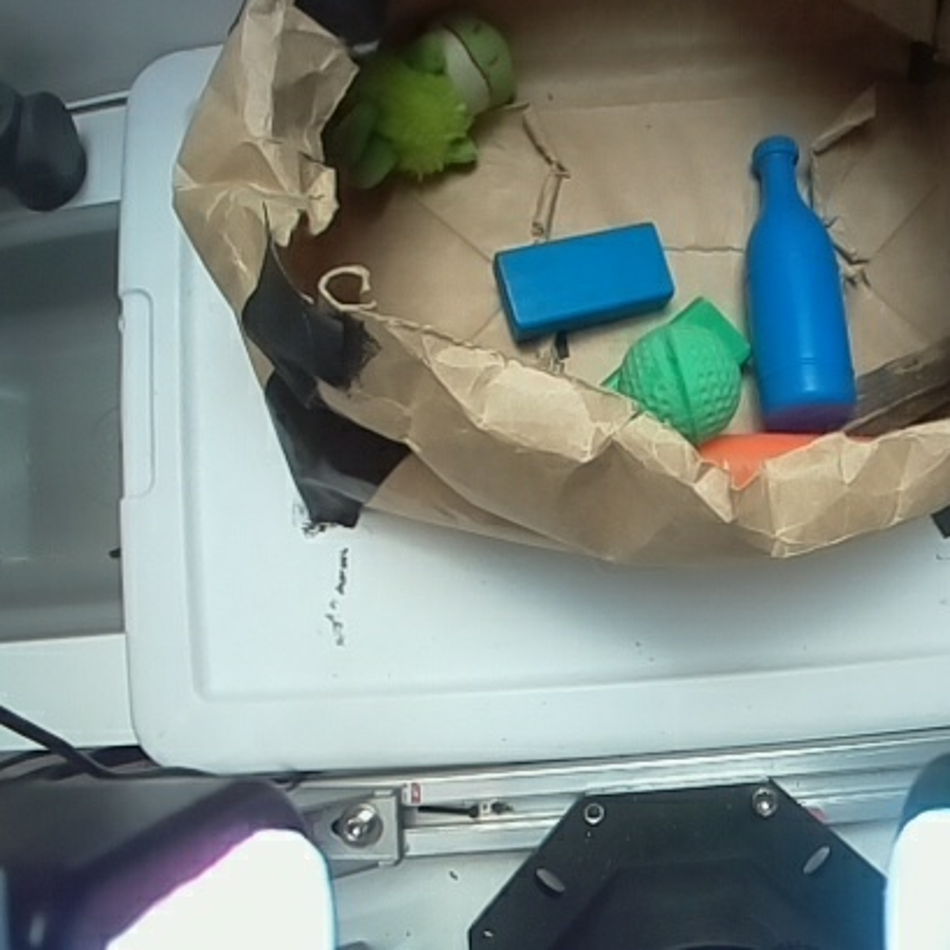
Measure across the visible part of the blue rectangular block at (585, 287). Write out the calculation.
Physical size ≈ 3.3 cm
Edges: (575, 238), (594, 324)
Size in the image = √((594 − 575)² + (324 − 238)²) = 88 px
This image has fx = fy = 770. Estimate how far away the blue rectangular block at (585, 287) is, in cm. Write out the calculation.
Distance = focal length × physical size / size in the image = 770 × 3.3 / 88 = 28.9 cm
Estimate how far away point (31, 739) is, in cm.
30.8
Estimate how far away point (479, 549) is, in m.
0.303
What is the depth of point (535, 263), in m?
0.282
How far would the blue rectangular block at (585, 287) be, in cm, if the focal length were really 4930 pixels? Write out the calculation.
Distance = focal length × physical size / size in the image = 4930 × 3.3 / 88 = 184.9 cm
